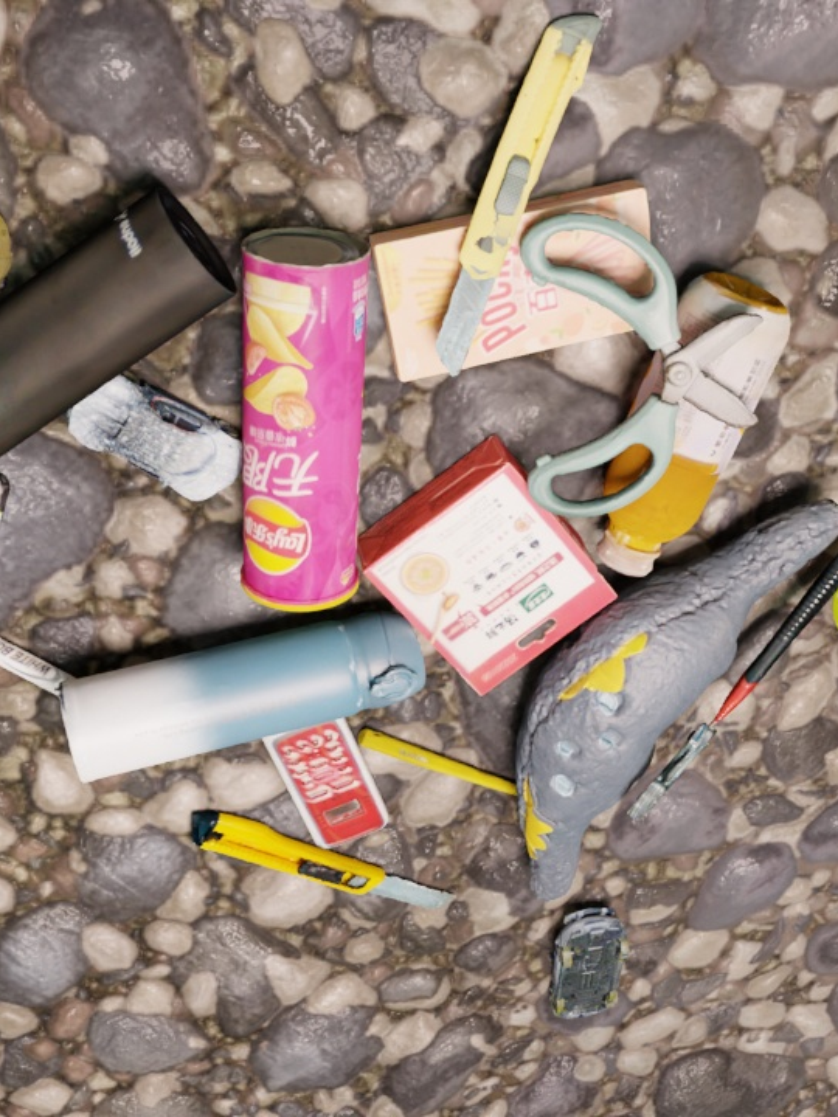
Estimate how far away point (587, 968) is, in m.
1.10
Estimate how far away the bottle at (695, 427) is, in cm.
86.4
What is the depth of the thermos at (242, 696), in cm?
88.4
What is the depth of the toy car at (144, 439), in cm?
81.5
